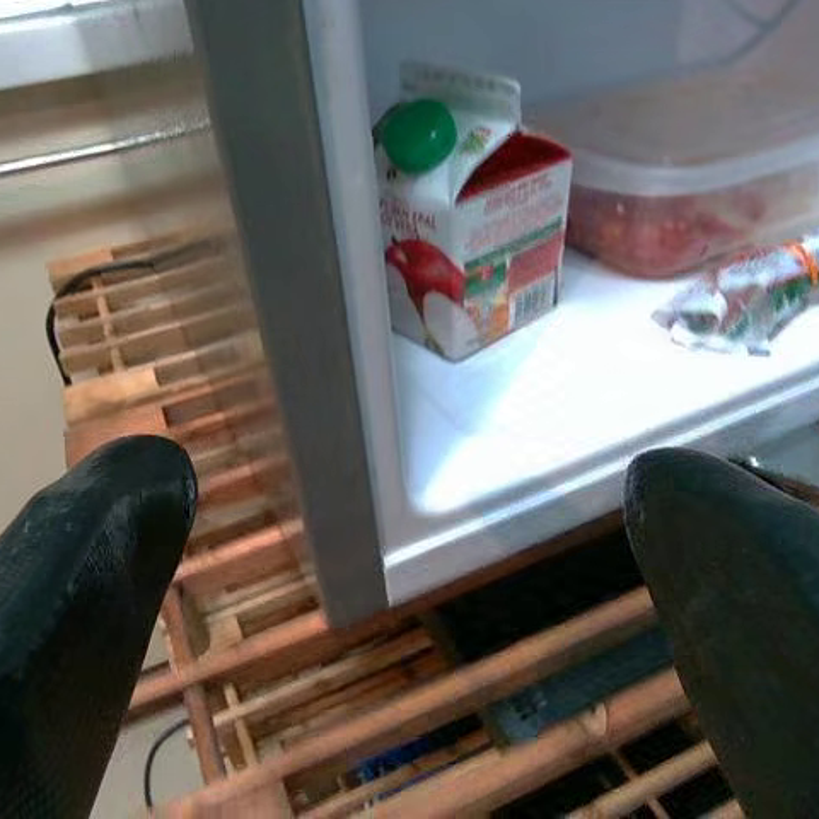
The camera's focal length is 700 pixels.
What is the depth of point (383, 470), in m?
0.213
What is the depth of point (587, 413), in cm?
26.8
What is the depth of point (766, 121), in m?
0.368
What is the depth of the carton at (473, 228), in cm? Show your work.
True size ≈ 11.2 cm
Endpoints: (473, 74), (473, 354)
Apparent size = 354 − 74 = 280 px
Depth = focal length × true size / apparent size = 700 × 11.2 / 280 = 28.0 cm
